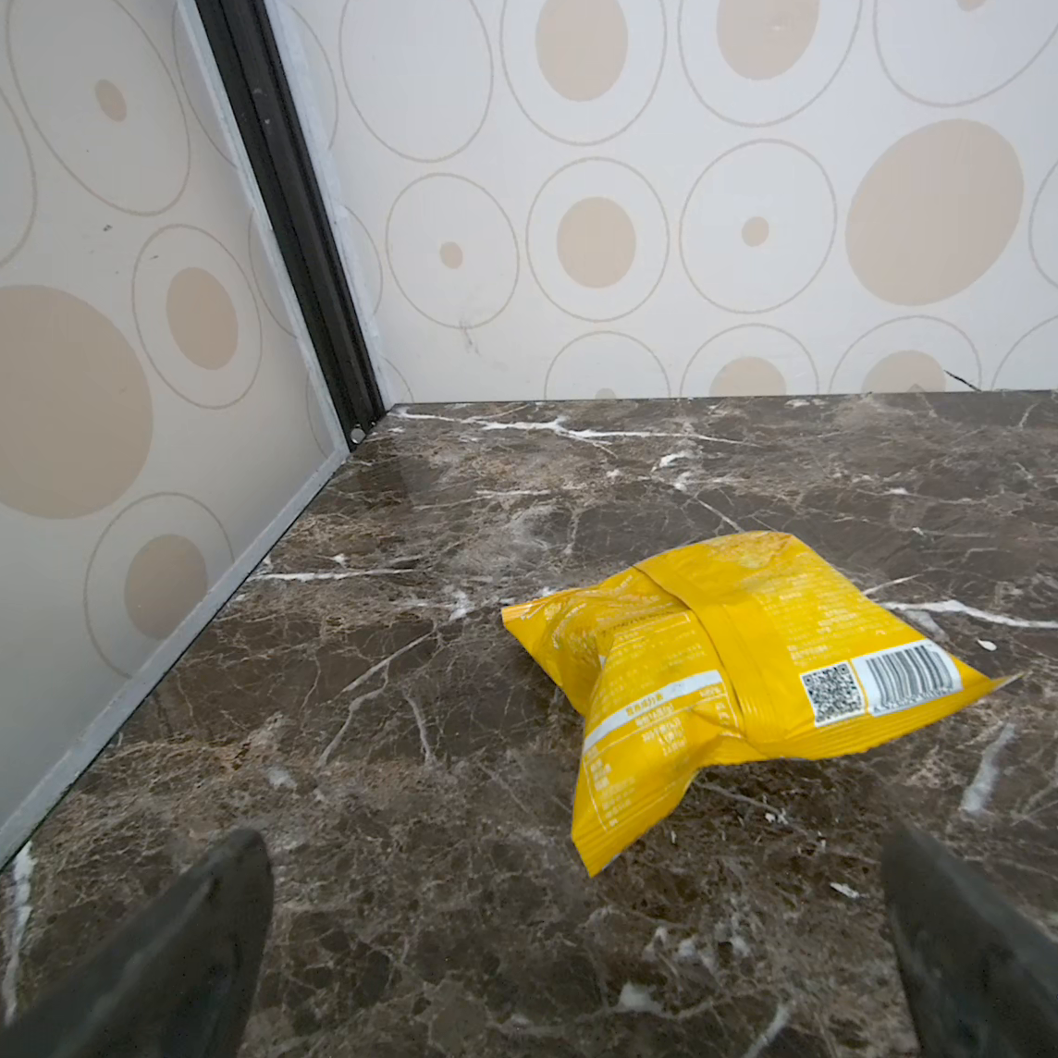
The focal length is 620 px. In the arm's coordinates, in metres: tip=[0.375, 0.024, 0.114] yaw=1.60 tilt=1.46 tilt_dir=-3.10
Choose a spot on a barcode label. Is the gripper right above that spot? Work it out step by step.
Barcode label: pixel (909, 676)
Where the gripper would land: below the image
Error right in the image ≈ 0.095 m
Error up in the image ≈ 0.078 m
Image right, in the arm's axes = (cos(yaw), sin(yaw)) = (cos(1.60), sin(1.60)) = (-0.029, 1.000)
Image up, in the arm's axes = (-sin(yaw), cos(yaw)) = (-1.000, -0.029)
Move = error right × image right + error up × image up = 0.095 × (-0.029, 1.000) + 0.078 × (-1.000, -0.029) = (-0.081, 0.093) m
Target = tip + move = (0.375, 0.024) + (-0.081, 0.093) = (0.294, 0.117) m
Distance to move = √((-0.081)² + 0.093²) = 0.123 m
Lined up (within 0.02 m)? 0.123 ≥ 0.02, so no
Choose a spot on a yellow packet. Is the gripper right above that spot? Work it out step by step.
Yellow packet: pixel (724, 657)
Where the gripper would land: below the image
Error right in the image ≈ 0.041 m
Error up in the image ≈ 0.084 m
Image right, in the arm's axes = (cos(yaw), sin(yaw)) = (cos(1.60), sin(1.60)) = (-0.029, 1.000)
Image up, in the arm's axes = (-sin(yaw), cos(yaw)) = (-1.000, -0.029)
Move = error right × image right + error up × image up = 0.041 × (-0.029, 1.000) + 0.084 × (-1.000, -0.029) = (-0.085, 0.039) m
Target = tip + move = (0.375, 0.024) + (-0.085, 0.039) = (0.290, 0.063) m
Distance to move = √((-0.085)² + 0.039²) = 0.094 m
Lined up (within 0.02 m)? 0.094 ≥ 0.02, so no
